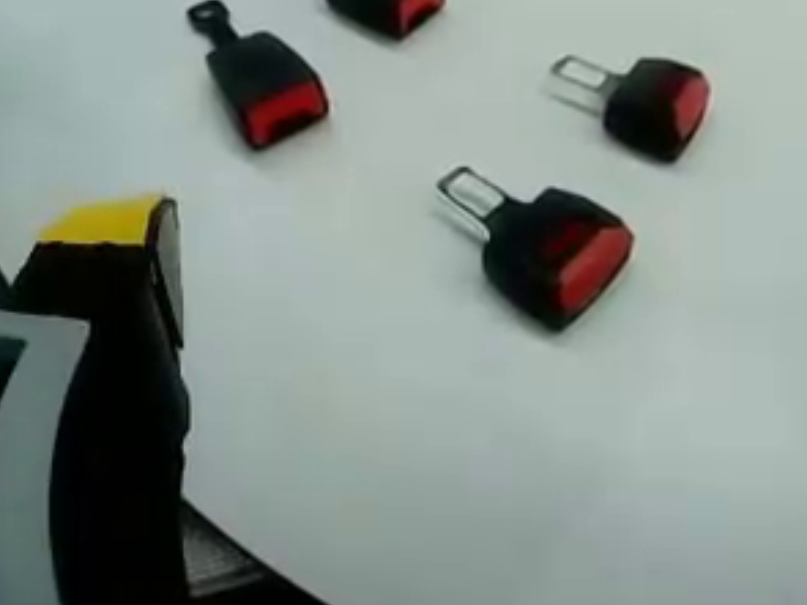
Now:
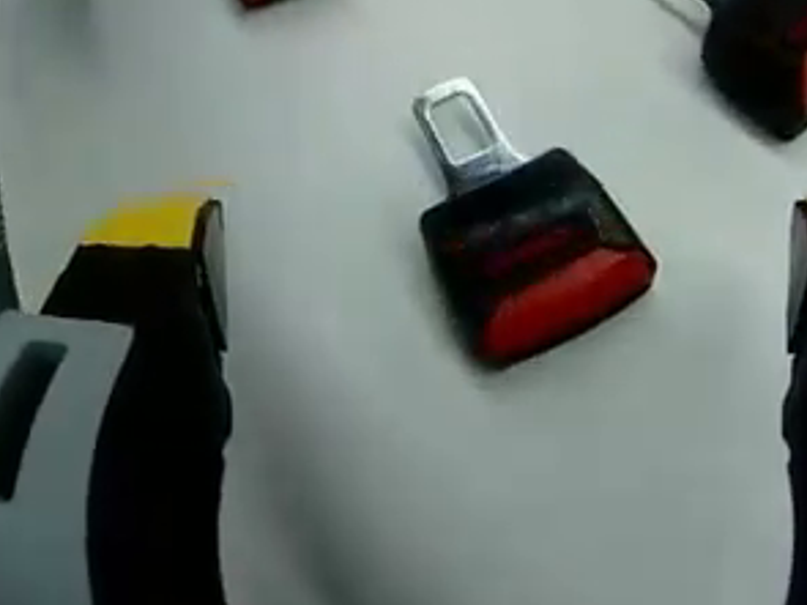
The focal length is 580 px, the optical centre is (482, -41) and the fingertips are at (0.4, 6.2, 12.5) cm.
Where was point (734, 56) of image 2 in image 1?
[627, 116]
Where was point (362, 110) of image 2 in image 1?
[387, 206]
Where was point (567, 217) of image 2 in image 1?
[578, 216]
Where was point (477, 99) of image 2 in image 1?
[477, 173]
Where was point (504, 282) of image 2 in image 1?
[557, 262]
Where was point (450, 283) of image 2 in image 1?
[511, 284]
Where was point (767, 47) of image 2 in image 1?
[649, 106]
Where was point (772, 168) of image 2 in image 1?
[670, 177]
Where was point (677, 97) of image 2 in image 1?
[592, 151]
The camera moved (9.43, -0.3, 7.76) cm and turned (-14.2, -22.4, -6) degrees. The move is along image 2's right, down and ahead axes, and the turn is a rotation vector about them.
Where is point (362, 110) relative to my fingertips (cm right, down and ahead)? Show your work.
Match in image 1: (387, 206)
Lens distortion: significant, but it mostly cancels in the depth
With the camera's turn undone = (387, 206) rotated by (14.2, 22.4, 6) degrees = (600, 50)
Disparity in x = 600 - 362 = 238 px
Pixels from centre = 600 - 482 = 118 px
Depth = (focal length · move right - pixels from centre · move ahead) / disparity = (580 · 9.43 - 118 · 7.76) / 238 = (5469.4 - 915.68) / 238 = 4553.72 / 238 = 19.1 cm
Right of the camera ≈ -4.1 cm
Down from the camera ≈ 5.2 cm
Offset = (right, down, depth) - fingertips = (-4.1, 5.2, 19.1) - (0.4, 6.2, 12.5) = (-4.5, -1.0, 6.6) cm
Between the fingers? no
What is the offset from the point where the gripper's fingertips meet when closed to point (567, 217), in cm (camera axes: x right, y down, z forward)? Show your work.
Match in image 1: (578, 216)
Lens distortion: significant, but it mostly cancels in the depth
With the camera's turn undone = (578, 216) rotated by (14.2, 22.4, 6) degrees = (798, 102)
Disparity in x = 798 - 567 = 231 px
Pixels from centre = 798 - 482 = 316 px
Depth = (focal length · move right - pixels from centre · move ahead) / disparity = (580 · 9.43 - 316 · 7.76) / 231 = (5469.4 - 2452.16) / 231 = 3017.24 / 231 = 13.1 cm
Right of the camera ≈ 2.1 cm
Down from the camera ≈ 6.3 cm
Offset = (right, down, depth) - fingertips = (2.1, 6.3, 13.1) - (0.4, 6.2, 12.5) = (1.7, 0.1, 0.6) cm
Between the fingers? maybe
